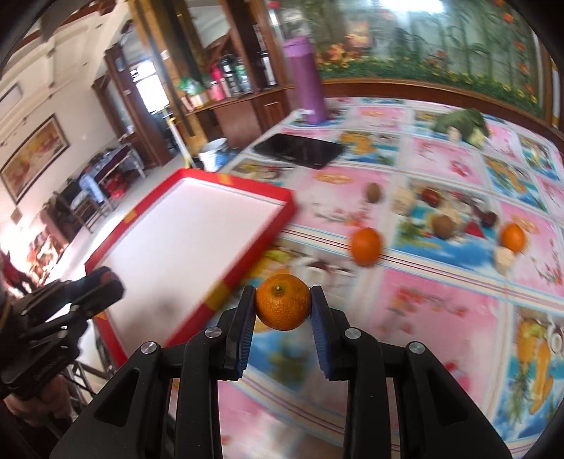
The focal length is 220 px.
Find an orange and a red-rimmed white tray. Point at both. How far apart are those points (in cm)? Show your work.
Orange: pixel (282, 305), depth ≈ 10.4 cm
Red-rimmed white tray: pixel (179, 252), depth ≈ 25.3 cm
Offset in the image plane ≈ 13.0 cm
Depth offset = 25.3 - 10.4 = 14.9 cm
Total distance = sqrt(offset in the image plane^2 + depth offset^2) = sqrt(13.0^2 + 14.9^2) = 19.8 cm
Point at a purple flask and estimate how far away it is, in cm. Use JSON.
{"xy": [298, 50], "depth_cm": 33.3}
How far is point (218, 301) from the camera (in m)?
0.19
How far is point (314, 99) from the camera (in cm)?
42.1
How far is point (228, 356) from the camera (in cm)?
7.1
